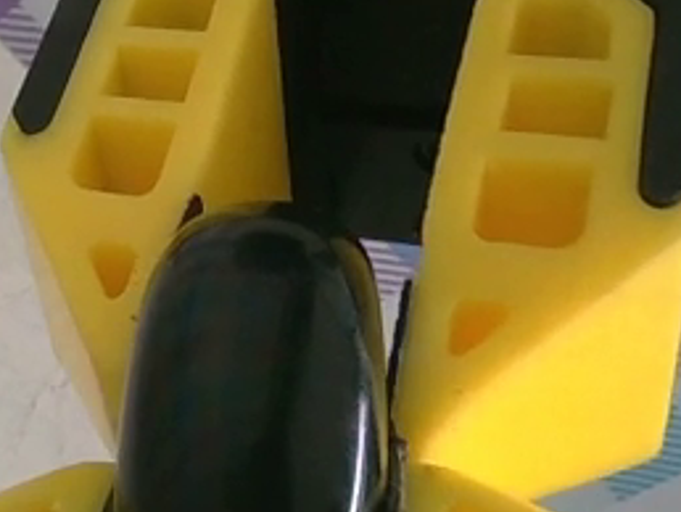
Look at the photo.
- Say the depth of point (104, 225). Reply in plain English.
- The distance from the camera to point (104, 225) comes out to 107 millimetres.
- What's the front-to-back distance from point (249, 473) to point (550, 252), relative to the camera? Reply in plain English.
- Along the depth axis, point (550, 252) lies beyond point (249, 473) by 31 millimetres.
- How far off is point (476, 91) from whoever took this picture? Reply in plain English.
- The image puts point (476, 91) at a depth of 110 millimetres.
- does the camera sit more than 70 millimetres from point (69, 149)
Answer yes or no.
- yes
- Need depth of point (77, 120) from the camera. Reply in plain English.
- Point (77, 120) sits 114 millimetres from the camera.
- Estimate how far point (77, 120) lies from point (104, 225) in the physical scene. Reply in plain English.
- From point (104, 225) to point (77, 120) it is 15 millimetres.
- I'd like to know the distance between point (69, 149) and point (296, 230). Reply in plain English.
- Point (69, 149) and point (296, 230) sit about 44 millimetres from each other.
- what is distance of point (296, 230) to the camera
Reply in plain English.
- Relative to the camera, point (296, 230) sits at a depth of 79 millimetres.
